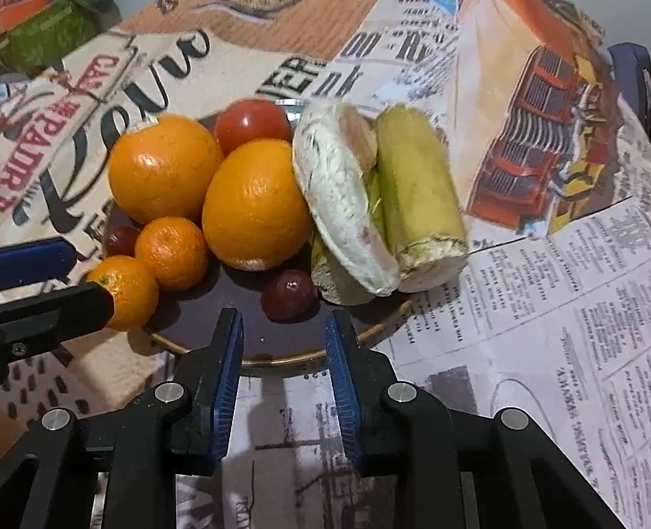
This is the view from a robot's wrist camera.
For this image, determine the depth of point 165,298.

I'd say 18.0 centimeters.

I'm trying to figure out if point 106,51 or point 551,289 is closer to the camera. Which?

That's point 551,289.

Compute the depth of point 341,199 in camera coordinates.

Maybe 13.1 centimeters.

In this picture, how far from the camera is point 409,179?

It's roughly 16.4 centimeters from the lens.

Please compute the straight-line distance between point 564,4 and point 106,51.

Just about 62.9 centimeters.

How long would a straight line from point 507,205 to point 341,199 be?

Roughly 13.2 centimeters.

